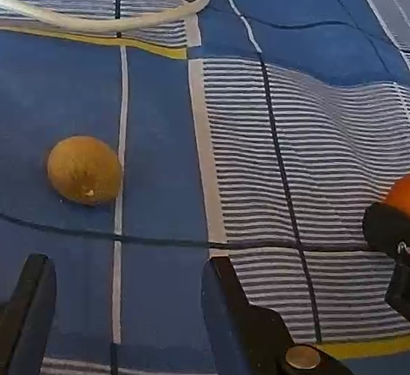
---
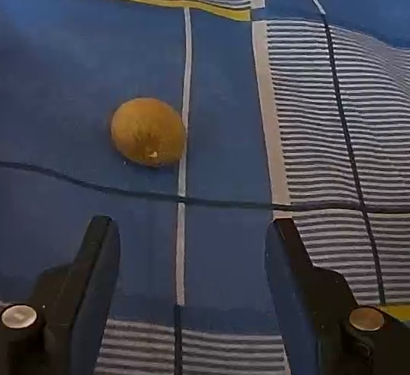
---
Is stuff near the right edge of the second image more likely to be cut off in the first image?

no

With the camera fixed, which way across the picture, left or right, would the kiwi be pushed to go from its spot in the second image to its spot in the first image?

left

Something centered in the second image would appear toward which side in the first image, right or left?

left

